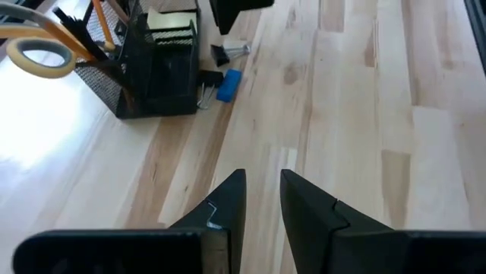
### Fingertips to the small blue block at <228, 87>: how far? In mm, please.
Right now, the small blue block at <228, 87> is 237 millimetres from the gripper tips.

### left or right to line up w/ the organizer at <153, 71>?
In this image, the organizer at <153, 71> sits on the gripper's left.

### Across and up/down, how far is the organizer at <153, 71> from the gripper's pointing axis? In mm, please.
Aligning the claw with the organizer at <153, 71> in gripper coordinates takes 131 millimetres left and 28 millimetres up.

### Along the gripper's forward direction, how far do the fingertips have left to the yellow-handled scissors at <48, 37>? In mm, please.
To be level with the yellow-handled scissors at <48, 37>, the gripper must still advance 121 millimetres.

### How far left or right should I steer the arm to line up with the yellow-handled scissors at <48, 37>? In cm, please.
The lateral offset of the yellow-handled scissors at <48, 37> from the gripper fingertips is 17.4 centimetres left.

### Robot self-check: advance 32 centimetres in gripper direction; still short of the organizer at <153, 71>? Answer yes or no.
No

